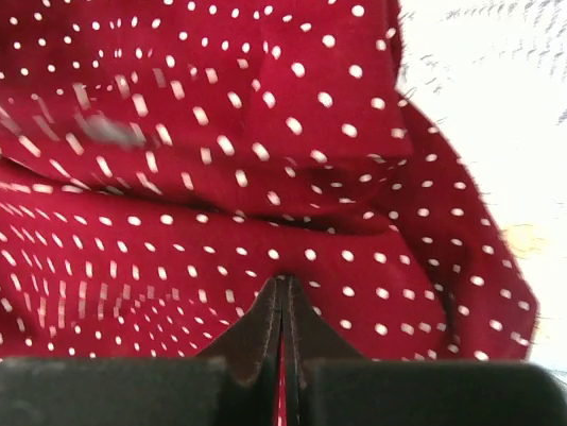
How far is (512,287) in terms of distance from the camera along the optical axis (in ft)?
0.555

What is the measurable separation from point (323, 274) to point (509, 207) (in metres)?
0.092

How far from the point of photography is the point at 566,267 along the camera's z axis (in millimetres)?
184

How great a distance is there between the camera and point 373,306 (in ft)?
0.550

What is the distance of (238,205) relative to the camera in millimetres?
176

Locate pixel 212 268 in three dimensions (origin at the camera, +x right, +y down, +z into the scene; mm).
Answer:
(-30, 24, 180)

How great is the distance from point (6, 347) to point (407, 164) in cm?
21.3

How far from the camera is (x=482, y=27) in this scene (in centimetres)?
17.8

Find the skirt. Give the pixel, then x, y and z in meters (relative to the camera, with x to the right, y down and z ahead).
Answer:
[212, 134], at (-0.029, -0.032, 0.175)

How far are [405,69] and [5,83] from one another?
0.184 metres

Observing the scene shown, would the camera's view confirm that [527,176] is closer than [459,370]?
No

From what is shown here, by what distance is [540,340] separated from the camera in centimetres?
19.3

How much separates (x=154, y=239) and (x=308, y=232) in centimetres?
6.8

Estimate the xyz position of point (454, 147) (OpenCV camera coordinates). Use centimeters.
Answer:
(7.7, -3.0, 18.9)

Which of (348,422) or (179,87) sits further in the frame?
(179,87)

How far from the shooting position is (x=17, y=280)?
0.208 meters

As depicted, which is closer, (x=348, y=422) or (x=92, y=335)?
(x=348, y=422)

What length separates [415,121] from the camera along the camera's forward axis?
0.589 feet
